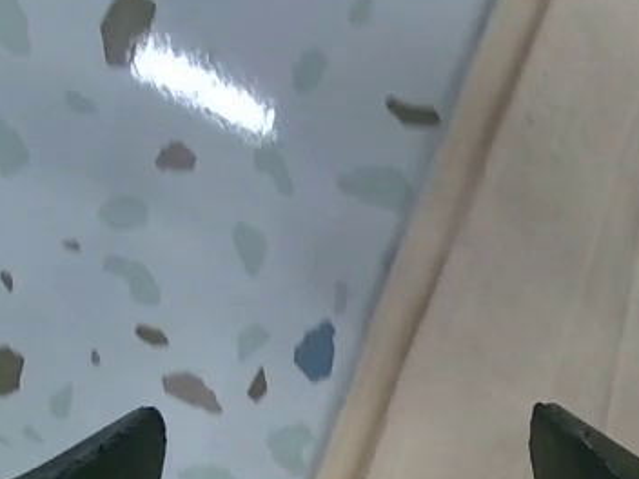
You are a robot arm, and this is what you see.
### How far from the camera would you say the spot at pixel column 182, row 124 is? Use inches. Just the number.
7.6

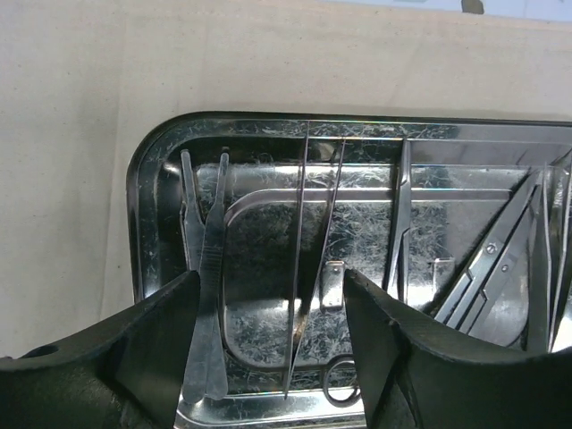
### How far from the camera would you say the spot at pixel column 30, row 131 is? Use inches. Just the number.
5.8

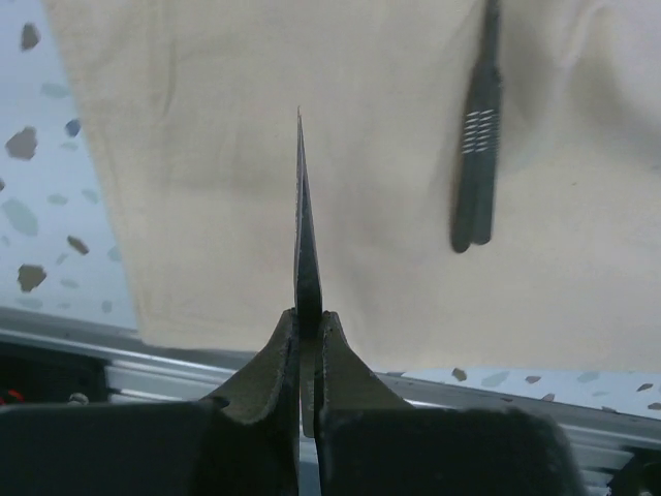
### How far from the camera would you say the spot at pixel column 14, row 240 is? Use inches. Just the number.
9.3

